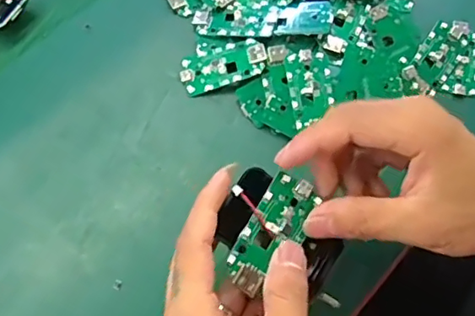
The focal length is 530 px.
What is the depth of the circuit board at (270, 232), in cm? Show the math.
Opposite edges: (245, 174), (245, 293)
Actual size ≈ 6.2 cm
Size in the image = 293 − 174 = 119 px
Distance = focal length × actual size / size in the image = 530 × 6.2 / 119 = 27.6 cm
